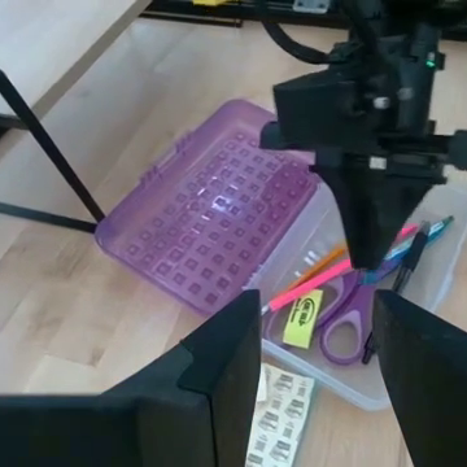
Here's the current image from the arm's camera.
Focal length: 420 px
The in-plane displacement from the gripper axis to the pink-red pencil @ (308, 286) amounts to 0.4 in to the right and 3.7 in down.
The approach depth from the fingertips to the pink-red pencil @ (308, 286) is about 8.0 in.
